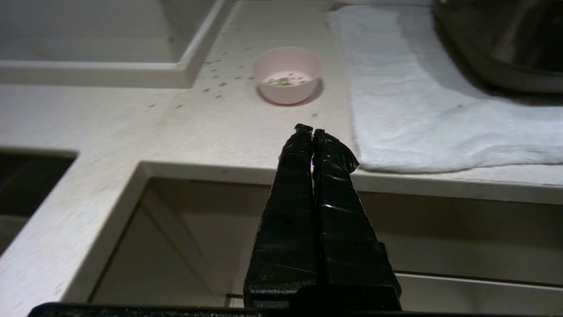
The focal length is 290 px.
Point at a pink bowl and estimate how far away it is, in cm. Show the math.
Location: (288, 66)
Endpoints: (254, 75), (318, 75)
Size in pixels = 318 − 254 = 64 px
Actual size ≈ 11.6 cm
Distance from the camera = focal length × actual size / size in pixels = 290 × 11.6 / 64 = 52.6 cm
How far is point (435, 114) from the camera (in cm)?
45.0
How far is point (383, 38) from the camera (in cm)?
61.3
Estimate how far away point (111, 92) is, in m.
0.540
